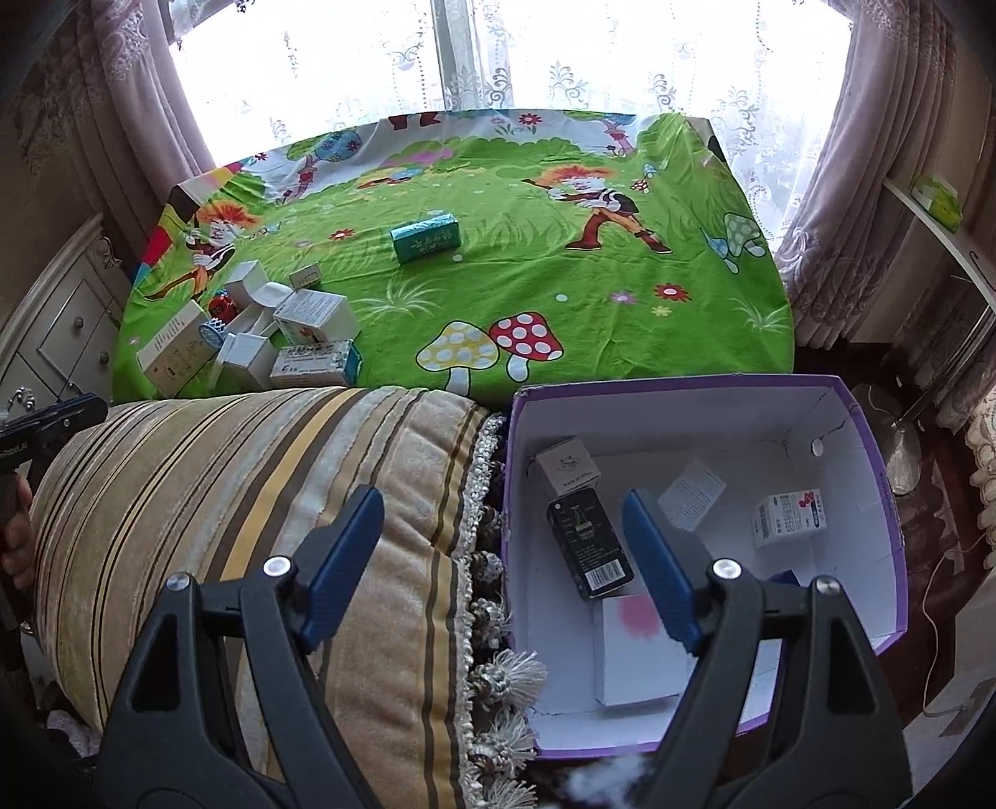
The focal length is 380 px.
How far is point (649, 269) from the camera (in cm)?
35.3
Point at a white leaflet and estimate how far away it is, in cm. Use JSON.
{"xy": [693, 495], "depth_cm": 28.3}
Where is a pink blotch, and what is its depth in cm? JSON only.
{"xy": [639, 615], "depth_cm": 23.2}
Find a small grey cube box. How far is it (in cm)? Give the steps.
Location: (568, 464)
Edge pixels: (541, 481), (591, 458)
Apparent span = √((591 - 541)² + (481 - 458)²) = 55 px
Physical span ≈ 4.5 cm
Distance from the camera = focal length × physical span / apparent span = 380 × 4.5 / 55 = 31.1 cm
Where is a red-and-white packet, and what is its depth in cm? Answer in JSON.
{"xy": [789, 517], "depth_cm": 25.3}
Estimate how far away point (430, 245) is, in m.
0.374
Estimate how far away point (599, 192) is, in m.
0.460
